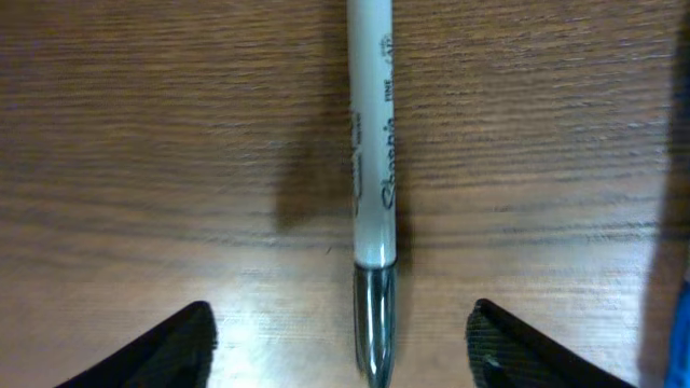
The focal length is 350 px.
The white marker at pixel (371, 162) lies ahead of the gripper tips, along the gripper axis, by 0.7 in.
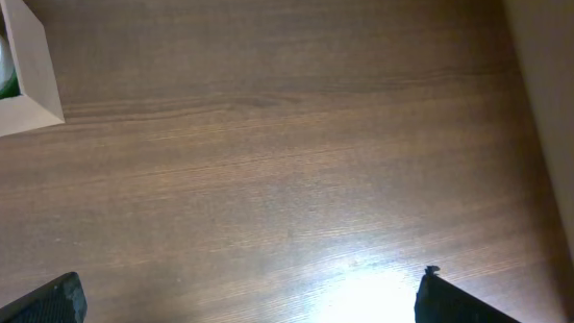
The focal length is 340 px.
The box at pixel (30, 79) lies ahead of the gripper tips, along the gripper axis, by 11.2 in.
